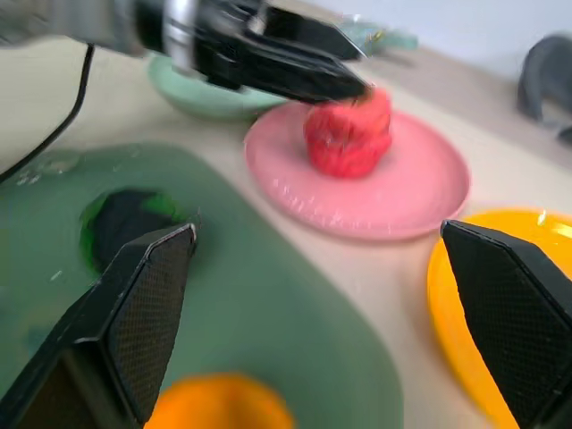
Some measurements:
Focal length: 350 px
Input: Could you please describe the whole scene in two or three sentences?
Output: A dark robotic gripper reaches in from the upper left towards a pink-red object on a round plate, while another gripper's two dark fingers frame the bottom of the view. On the table there are also a green tray or mat holding a dark green object and an orange one, plus other round dishes. The picture is rather blurry.
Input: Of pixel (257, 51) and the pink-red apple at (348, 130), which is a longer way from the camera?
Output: pink-red apple at (348, 130)
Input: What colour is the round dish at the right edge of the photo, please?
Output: The dish at the right edge is yellow-orange.
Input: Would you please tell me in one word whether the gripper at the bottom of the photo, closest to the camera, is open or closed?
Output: Open
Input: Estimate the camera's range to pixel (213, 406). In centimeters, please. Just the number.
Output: 12.5
